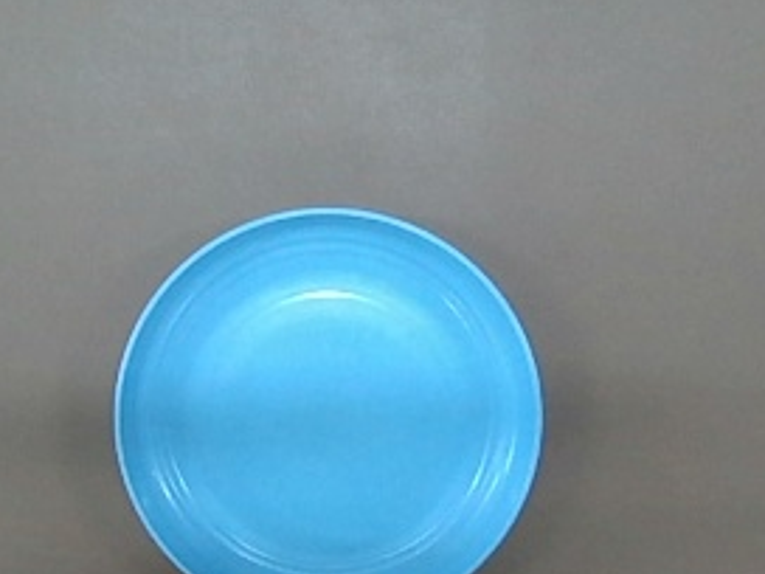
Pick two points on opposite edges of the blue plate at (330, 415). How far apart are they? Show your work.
Real size ~ 19.6 cm
Edges: (116, 417), (541, 417)
Size in the image = 541 - 116 = 425 px
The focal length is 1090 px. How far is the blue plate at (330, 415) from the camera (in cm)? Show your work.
Distance = focal length * real size / size in the image = 1090 * 19.6 / 425 = 50.3 cm
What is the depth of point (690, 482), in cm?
53.7
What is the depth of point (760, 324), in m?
0.523
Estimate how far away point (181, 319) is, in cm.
50.6
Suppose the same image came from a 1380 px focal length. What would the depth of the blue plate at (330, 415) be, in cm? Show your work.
Distance = focal length * real size / size in the image = 1380 * 19.6 / 425 = 63.6 cm
